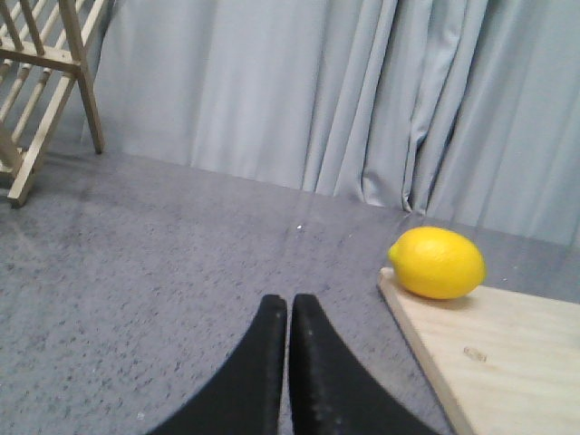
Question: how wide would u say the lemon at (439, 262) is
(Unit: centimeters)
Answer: 8.4 centimeters.

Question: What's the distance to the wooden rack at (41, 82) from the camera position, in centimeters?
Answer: 54.2 centimeters.

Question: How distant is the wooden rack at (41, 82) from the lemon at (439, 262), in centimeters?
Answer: 49.5 centimeters.

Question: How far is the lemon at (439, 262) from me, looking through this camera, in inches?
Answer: 15.4 inches.

